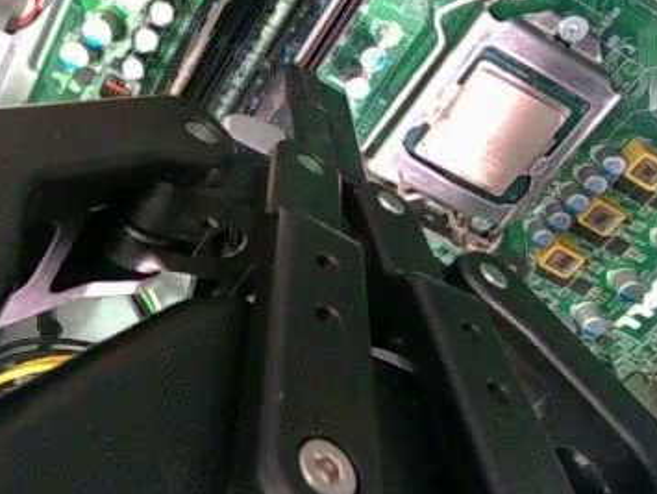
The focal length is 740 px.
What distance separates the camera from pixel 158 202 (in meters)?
0.109

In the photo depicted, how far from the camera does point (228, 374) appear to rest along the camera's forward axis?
3.24 inches

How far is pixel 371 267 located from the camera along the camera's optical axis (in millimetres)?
117

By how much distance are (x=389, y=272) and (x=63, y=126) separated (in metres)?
0.052

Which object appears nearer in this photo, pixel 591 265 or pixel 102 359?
pixel 102 359

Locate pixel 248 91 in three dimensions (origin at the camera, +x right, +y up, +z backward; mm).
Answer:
(-22, 42, -196)

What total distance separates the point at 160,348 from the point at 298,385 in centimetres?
1.6

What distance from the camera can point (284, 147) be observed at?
0.127 meters

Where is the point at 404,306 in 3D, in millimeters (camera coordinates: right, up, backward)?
(10, -8, -106)

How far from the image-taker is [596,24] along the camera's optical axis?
0.193 metres

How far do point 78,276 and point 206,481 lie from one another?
47mm

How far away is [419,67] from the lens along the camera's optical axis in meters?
0.198

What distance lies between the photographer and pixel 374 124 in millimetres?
207

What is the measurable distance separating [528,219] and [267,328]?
0.160 meters

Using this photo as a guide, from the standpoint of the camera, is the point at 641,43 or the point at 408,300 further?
the point at 641,43

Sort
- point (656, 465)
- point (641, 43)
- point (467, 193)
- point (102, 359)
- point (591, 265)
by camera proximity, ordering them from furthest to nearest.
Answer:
point (591, 265) → point (467, 193) → point (641, 43) → point (656, 465) → point (102, 359)

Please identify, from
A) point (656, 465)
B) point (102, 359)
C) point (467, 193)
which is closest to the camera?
point (102, 359)

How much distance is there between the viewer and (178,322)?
3.34 inches

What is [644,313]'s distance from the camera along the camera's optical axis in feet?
0.825

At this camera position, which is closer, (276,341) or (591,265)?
(276,341)

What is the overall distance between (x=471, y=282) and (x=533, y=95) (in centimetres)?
9.3

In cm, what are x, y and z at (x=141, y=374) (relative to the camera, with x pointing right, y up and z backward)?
(-1.9, -1.3, -7.5)
